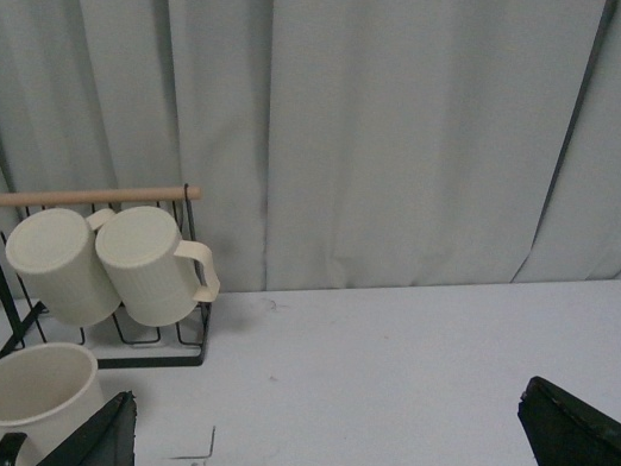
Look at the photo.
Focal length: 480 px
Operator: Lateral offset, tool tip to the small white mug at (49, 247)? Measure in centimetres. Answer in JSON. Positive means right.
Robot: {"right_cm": -20.4}
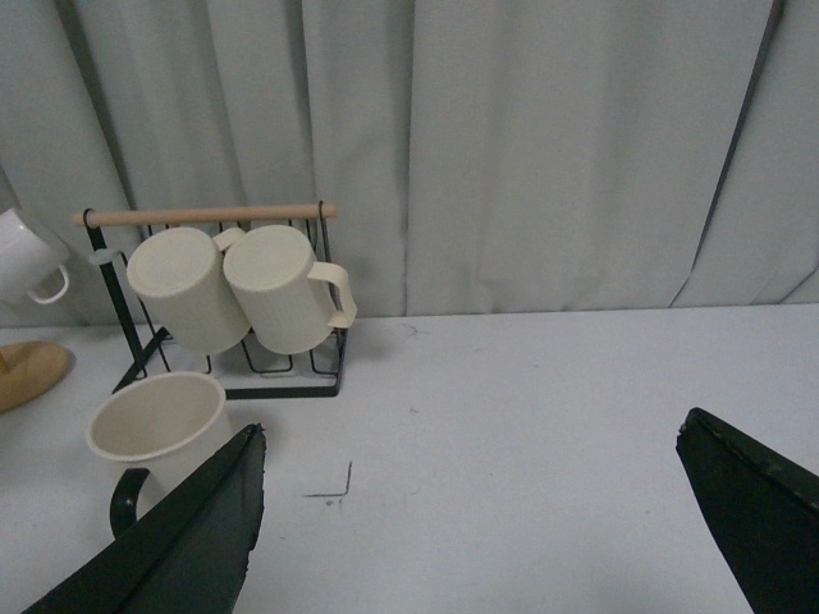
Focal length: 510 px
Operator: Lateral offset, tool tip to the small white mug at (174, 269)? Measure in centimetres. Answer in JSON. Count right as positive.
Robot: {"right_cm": -20.1}
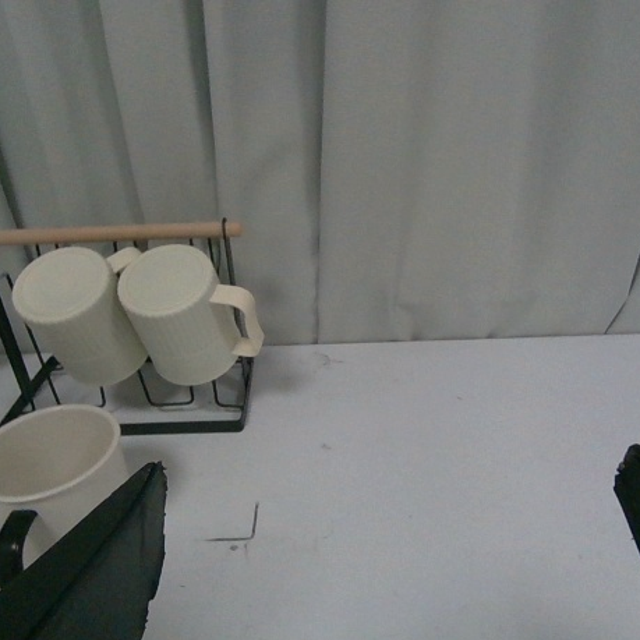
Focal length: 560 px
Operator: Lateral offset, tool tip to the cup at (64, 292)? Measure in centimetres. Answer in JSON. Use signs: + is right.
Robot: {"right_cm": -20.4}
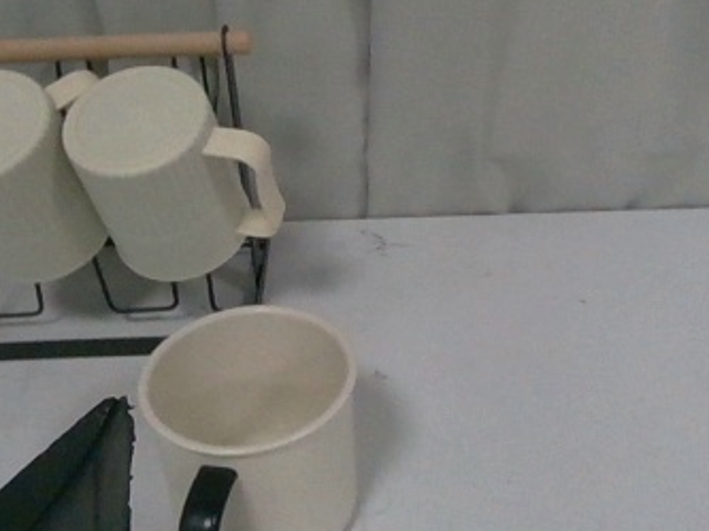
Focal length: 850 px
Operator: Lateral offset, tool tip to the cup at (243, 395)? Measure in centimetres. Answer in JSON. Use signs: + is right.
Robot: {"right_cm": -7.5}
